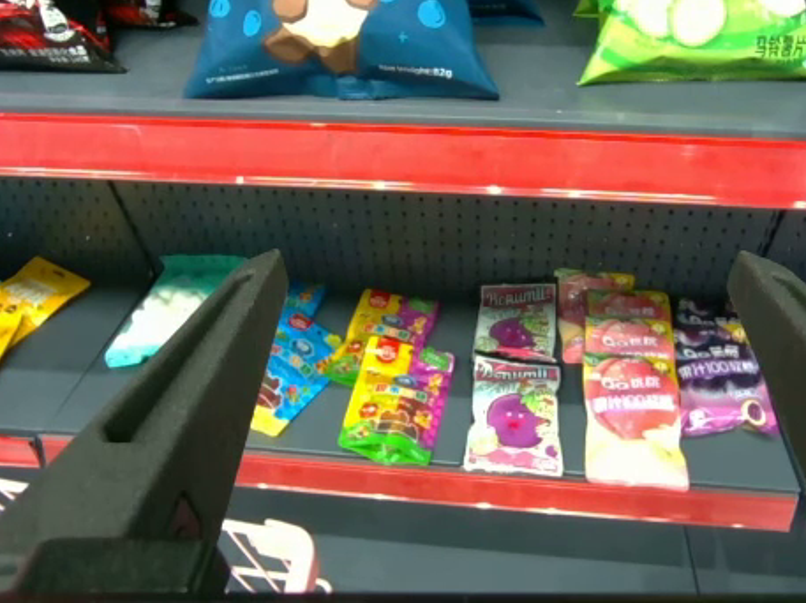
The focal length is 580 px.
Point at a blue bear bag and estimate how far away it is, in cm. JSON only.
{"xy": [337, 32], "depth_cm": 35.8}
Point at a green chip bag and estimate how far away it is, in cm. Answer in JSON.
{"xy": [702, 23], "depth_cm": 38.7}
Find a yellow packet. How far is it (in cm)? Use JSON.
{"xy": [43, 284], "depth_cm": 92.7}
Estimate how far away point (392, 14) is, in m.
0.354
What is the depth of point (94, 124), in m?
0.396
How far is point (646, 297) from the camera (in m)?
0.815
